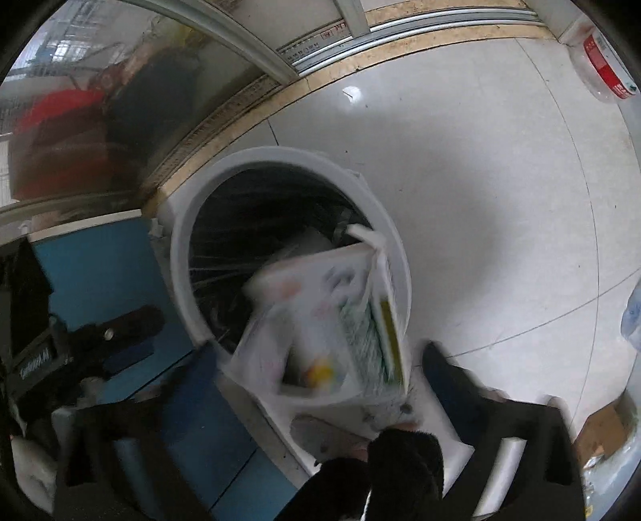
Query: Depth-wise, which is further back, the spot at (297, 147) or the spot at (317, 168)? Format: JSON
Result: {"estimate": "spot at (297, 147)"}
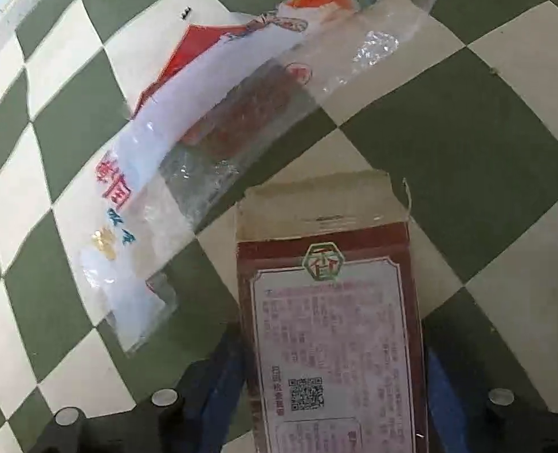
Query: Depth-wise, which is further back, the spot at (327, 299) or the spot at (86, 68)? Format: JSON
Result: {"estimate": "spot at (86, 68)"}
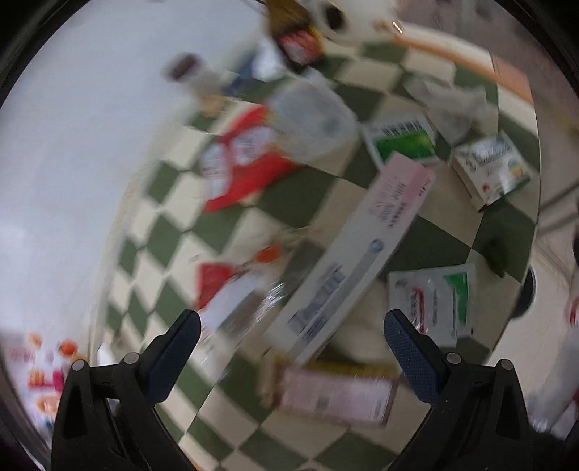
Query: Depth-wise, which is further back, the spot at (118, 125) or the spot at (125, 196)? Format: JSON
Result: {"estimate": "spot at (125, 196)"}
